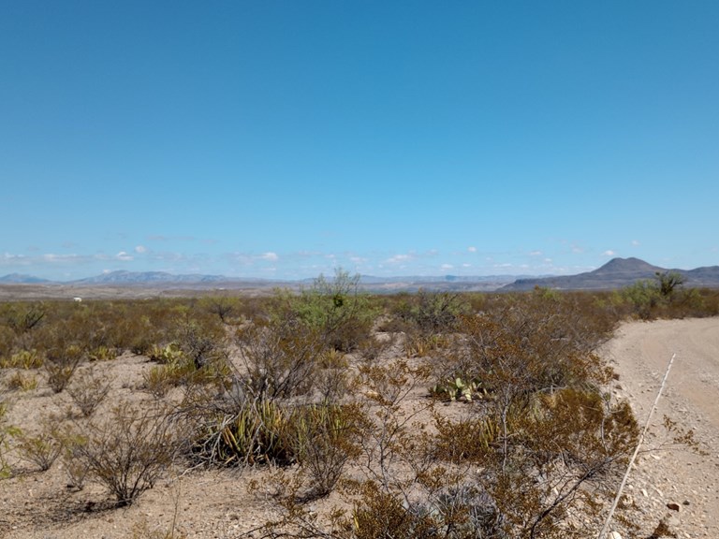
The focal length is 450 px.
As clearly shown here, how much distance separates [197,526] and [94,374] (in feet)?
30.0

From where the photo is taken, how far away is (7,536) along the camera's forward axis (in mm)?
4791

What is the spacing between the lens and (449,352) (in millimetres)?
10735

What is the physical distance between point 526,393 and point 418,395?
2.88 m

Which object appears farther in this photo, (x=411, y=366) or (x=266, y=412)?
(x=411, y=366)

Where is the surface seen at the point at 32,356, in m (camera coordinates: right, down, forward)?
(-9.03, 2.46, 13.56)

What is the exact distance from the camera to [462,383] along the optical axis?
9306mm

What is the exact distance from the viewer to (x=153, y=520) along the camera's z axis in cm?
490

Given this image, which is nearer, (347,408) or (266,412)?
(347,408)

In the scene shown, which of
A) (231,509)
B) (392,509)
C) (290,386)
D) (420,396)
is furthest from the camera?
(420,396)

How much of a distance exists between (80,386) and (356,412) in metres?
8.50

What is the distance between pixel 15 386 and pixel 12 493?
21.1 feet

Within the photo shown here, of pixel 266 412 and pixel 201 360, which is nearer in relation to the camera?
pixel 266 412

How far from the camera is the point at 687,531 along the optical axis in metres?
4.21

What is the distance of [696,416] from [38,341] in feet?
59.8

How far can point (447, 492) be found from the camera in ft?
12.1

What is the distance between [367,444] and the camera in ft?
19.8

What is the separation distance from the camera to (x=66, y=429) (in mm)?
7669

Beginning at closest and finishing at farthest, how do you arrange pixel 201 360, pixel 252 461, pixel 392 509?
pixel 392 509
pixel 252 461
pixel 201 360

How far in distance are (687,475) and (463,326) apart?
3462mm

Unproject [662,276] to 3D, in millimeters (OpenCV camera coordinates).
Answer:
(25119, 633, 35018)

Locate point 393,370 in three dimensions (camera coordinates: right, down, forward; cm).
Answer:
(41, 117, 519)

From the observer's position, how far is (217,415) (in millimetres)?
6714
